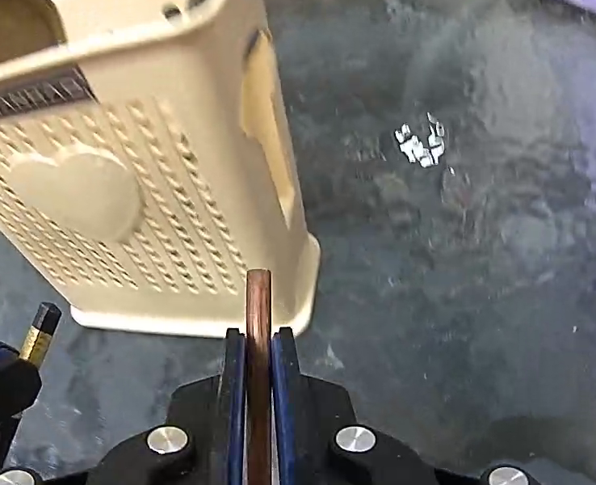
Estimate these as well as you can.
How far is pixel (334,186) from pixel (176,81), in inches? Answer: 6.9 in
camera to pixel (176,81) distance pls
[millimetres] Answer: 122 mm
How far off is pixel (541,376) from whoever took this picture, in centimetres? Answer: 19.0 cm
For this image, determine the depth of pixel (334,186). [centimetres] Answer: 29.0 cm
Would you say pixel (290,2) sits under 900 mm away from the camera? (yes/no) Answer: yes
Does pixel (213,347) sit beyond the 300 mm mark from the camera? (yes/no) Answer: no
